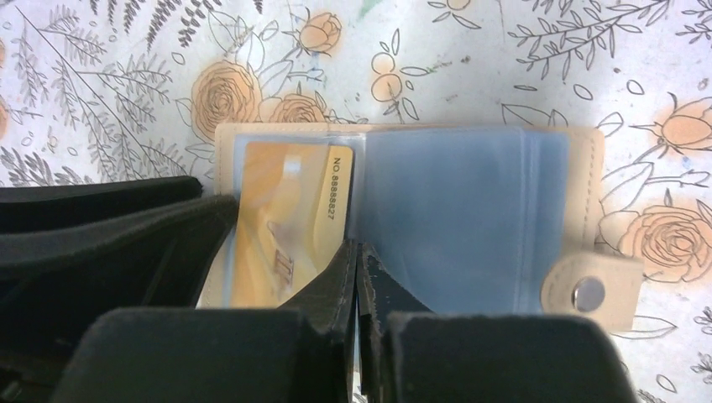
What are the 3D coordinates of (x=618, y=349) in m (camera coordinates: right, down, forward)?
(0.092, 0.051, 0.127)

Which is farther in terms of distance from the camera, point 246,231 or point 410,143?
point 246,231

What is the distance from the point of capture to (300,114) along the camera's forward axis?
0.160 meters

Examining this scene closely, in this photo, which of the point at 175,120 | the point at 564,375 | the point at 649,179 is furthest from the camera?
the point at 175,120

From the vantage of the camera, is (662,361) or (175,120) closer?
(662,361)

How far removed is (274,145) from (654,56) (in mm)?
143

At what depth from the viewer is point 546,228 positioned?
12.6cm

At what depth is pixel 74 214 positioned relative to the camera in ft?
0.420

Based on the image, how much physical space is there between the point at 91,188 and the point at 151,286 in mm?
45

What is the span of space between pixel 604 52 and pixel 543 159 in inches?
1.67

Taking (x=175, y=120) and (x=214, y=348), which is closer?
(x=214, y=348)

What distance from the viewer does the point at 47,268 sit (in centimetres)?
9.4

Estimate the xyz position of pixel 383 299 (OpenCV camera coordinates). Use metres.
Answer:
(0.006, 0.022, 0.086)

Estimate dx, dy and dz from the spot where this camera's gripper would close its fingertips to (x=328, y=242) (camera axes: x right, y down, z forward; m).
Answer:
(-0.012, -0.003, 0.002)

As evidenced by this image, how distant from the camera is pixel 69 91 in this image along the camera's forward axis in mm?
204

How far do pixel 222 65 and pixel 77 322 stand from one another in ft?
0.400

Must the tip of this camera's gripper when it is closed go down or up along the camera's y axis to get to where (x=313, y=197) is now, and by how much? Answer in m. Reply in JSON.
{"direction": "up", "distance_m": 0.022}

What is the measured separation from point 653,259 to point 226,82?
0.187 metres

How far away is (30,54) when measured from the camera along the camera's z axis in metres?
0.212

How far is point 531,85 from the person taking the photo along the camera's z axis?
13.1 cm

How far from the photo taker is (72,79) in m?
0.203

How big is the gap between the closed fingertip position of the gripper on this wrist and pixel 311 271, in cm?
2.2

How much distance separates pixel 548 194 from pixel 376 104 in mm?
74

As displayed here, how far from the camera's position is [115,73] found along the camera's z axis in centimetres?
19.3

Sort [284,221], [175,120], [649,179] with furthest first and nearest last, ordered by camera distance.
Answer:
[175,120]
[284,221]
[649,179]

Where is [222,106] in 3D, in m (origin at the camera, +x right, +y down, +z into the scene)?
(-0.066, -0.048, 0.173)

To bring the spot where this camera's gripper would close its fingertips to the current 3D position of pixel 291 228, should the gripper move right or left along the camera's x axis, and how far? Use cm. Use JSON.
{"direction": "left", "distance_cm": 2.8}
